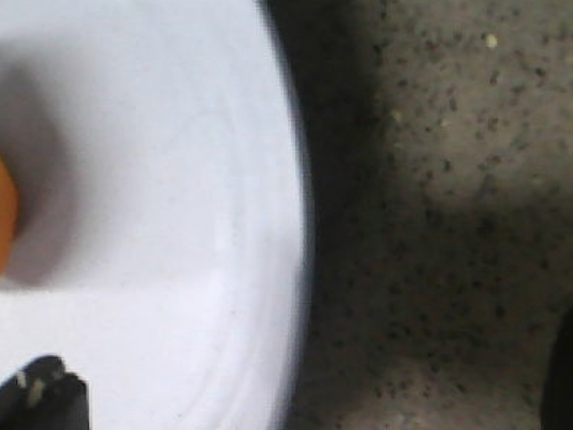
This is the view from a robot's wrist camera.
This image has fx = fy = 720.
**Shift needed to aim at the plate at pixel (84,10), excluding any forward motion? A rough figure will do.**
6 cm left; 5 cm up

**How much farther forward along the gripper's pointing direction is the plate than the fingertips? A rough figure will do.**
11 cm

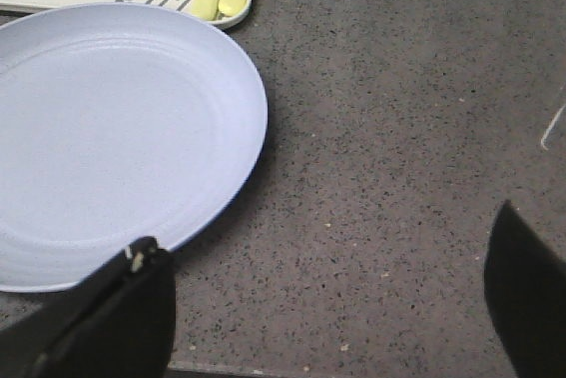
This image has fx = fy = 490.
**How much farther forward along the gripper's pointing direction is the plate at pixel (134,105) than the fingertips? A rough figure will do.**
24 cm

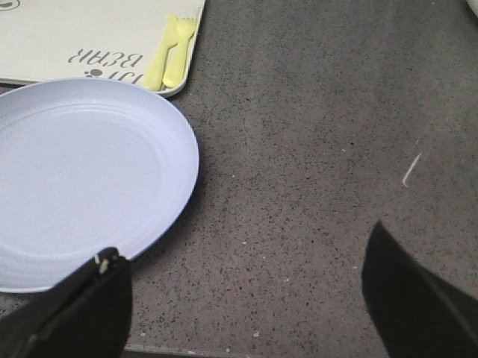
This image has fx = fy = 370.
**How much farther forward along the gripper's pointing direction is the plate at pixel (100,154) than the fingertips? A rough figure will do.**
24 cm

